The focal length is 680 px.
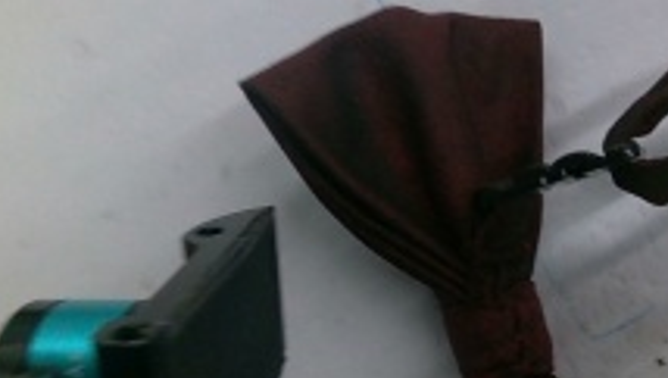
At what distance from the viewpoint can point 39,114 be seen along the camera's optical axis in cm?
15.6

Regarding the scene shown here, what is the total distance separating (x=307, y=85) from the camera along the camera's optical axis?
0.109 meters

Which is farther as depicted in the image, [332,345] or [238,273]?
[332,345]

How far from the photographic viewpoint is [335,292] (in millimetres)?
133

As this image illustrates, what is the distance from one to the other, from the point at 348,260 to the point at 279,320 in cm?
3.3

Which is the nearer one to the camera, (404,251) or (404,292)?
(404,251)

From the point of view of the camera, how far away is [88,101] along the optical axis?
0.506 feet

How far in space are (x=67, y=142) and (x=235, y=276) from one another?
8.1 cm

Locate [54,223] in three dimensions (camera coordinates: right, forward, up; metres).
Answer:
(-0.056, 0.150, -0.007)

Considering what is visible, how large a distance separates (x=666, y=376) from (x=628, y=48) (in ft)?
0.212

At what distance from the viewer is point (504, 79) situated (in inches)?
4.32

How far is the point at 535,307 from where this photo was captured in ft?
0.359

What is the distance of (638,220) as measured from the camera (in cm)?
12.2

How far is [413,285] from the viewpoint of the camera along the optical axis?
0.130 metres

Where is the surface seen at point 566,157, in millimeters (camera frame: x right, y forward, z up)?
(40, 112, 5)

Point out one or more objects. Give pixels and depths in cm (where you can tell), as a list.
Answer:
- dark red cloth bow tie (472, 313)
- small black hook (560, 170): 11.1 cm

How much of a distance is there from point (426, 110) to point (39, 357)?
0.060m

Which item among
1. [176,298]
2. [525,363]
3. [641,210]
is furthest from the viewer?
[641,210]
